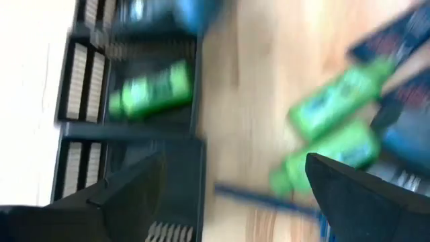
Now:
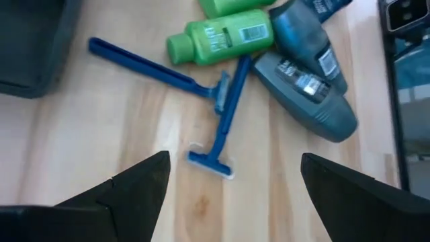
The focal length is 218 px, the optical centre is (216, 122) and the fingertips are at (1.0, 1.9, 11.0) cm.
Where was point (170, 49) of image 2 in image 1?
[271, 186]
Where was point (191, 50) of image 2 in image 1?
[287, 186]
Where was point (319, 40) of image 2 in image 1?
out of view
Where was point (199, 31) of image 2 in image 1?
[293, 166]
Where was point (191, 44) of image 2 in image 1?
[286, 181]
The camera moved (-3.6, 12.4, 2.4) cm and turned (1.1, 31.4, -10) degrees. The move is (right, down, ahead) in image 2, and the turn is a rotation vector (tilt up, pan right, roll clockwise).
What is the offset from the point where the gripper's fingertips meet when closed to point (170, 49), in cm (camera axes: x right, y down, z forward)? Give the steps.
In image 1: (271, 186)
Lens distortion: small
Without the rotation = (271, 186) rotated by (-1.1, -31.4, 10) degrees = (136, 191)
Shift in y = 191 - 49 = 142 px
Pixels from centre = 191 - 122 = 69 px
Depth = (focal length · move down - pixels from centre · move ahead) / shift = (218 · 12.4 - 69 · 2.4) / 142 = (2703.2 - 165.6) / 142 = 2537.6 / 142 = 17.9 cm
Right of the camera = (x - centre x) · depth / focal length = (170 - 216) · 17.9 / 218 = -3.8 cm
Down from the camera = (y - centre y) · depth / focal length = (49 - 122) · 17.9 / 218 = -6.0 cm
From the fingertips = (right, down, depth) - fingertips = (-3.8, -6.0, 17.9) - (1.0, 1.9, 11.0) = (-4.8, -7.9, 6.9) cm
Is that point where the fingertips would close? no
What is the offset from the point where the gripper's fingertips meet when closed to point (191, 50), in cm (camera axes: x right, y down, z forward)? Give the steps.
In image 1: (287, 186)
Lens distortion: small
Without the rotation = (287, 186) rotated by (-1.1, -31.4, 10) degrees = (152, 191)
Shift in y = 191 - 50 = 141 px
Pixels from centre = 191 - 122 = 69 px
Depth = (focal length · move down - pixels from centre · move ahead) / shift = (218 · 12.4 - 69 · 2.4) / 141 = (2703.2 - 165.6) / 141 = 2537.6 / 141 = 18.0 cm
Right of the camera = (x - centre x) · depth / focal length = (191 - 216) · 18.0 / 218 = -2.1 cm
Down from the camera = (y - centre y) · depth / focal length = (50 - 122) · 18.0 / 218 = -5.9 cm
From the fingertips = (right, down, depth) - fingertips = (-2.1, -5.9, 18.0) - (1.0, 1.9, 11.0) = (-3.1, -7.8, 7.0) cm
Is that point where the fingertips would close? no
